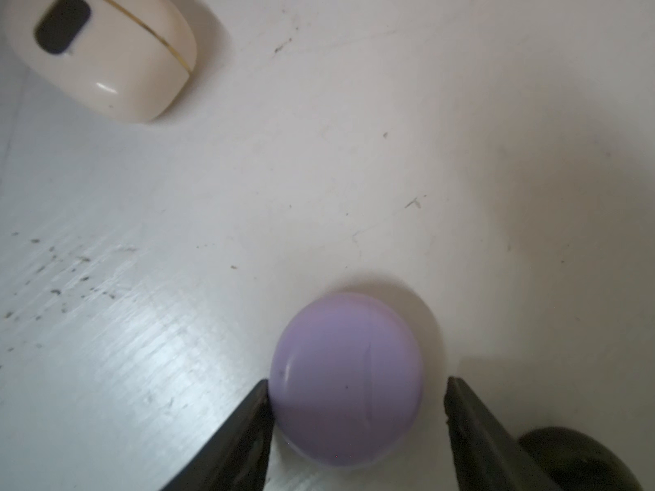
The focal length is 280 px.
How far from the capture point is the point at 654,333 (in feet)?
0.318

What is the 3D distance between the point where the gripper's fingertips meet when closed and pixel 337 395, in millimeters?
14

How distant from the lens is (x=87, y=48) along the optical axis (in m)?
0.096

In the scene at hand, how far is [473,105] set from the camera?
10.9 cm

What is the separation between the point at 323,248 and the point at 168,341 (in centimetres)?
6.2

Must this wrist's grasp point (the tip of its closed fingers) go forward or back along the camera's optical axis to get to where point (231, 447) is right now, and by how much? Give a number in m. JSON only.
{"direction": "back", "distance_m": 0.025}

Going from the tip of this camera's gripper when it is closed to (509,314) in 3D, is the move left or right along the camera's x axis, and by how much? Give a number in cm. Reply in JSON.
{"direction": "right", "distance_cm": 6.1}

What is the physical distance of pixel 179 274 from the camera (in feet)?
0.351

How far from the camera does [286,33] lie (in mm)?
114

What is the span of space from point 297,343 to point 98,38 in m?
0.111

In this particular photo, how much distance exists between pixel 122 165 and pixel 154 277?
0.041m

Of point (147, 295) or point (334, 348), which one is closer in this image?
point (334, 348)

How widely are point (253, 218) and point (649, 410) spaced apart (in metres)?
0.169

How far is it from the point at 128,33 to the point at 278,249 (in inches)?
3.18

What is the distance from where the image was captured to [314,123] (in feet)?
0.359

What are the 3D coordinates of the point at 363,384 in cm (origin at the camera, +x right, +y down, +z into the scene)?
(1.2, 3.9, 8.4)

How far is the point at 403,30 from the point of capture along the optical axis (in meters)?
0.112

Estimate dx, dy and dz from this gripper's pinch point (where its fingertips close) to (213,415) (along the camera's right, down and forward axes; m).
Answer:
(-0.050, 0.008, 0.009)

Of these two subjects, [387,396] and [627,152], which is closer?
[387,396]

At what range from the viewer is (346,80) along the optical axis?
11.1 cm

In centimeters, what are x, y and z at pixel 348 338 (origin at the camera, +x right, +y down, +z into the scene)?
(0.7, 2.7, 8.7)

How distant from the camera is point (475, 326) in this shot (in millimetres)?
101

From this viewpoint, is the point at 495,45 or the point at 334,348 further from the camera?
the point at 495,45

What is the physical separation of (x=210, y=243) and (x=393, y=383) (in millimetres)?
78

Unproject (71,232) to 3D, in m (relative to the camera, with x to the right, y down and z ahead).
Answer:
(-0.089, -0.005, 0.110)
